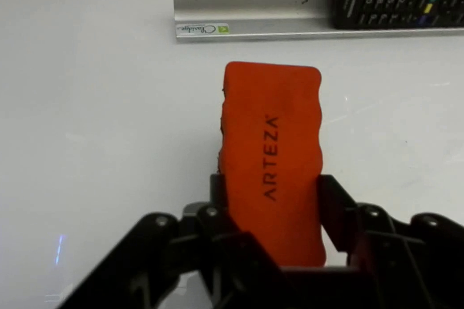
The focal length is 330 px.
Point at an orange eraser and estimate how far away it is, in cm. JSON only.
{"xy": [272, 107], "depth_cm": 17.0}
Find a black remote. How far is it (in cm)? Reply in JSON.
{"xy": [408, 13], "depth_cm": 31.4}
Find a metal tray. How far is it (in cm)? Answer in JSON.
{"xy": [257, 29], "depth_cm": 31.3}
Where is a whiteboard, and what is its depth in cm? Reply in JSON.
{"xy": [57, 153], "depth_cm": 24.8}
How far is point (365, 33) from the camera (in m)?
0.324
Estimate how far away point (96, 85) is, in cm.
28.0
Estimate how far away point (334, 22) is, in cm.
31.6
